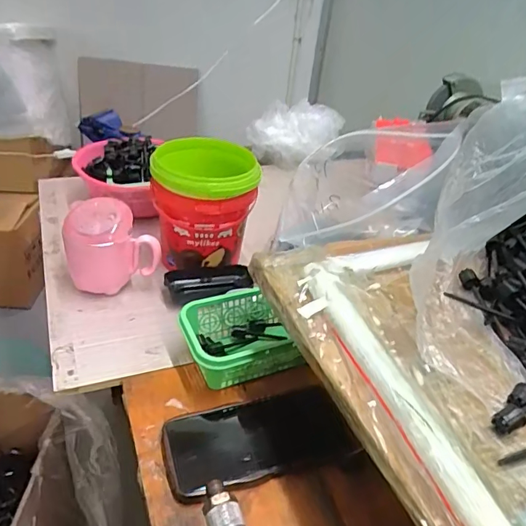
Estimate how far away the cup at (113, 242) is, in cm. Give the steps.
Edges: (63, 246), (160, 246)
True span ≈ 11.9 cm
Span in the image = 160 − 63 = 97 px
Focal length ≈ 470 px
Distance from the camera = focal length × true span ÷ span in the image = 470 × 11.9 ÷ 97 = 57.7 cm
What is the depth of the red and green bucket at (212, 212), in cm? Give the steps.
Edges: (205, 137), (205, 267)
True span ≈ 17.1 cm
Span in the image = 267 − 137 = 130 px
Distance from the camera = focal length × true span ÷ span in the image = 470 × 17.1 ÷ 130 = 61.8 cm
